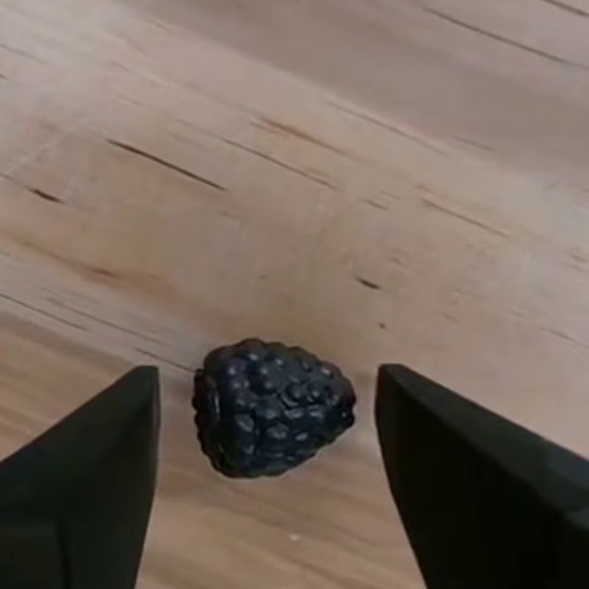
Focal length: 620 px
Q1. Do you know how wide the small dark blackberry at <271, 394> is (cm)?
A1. 2.6 cm

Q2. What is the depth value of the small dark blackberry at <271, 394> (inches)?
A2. 3.9 in

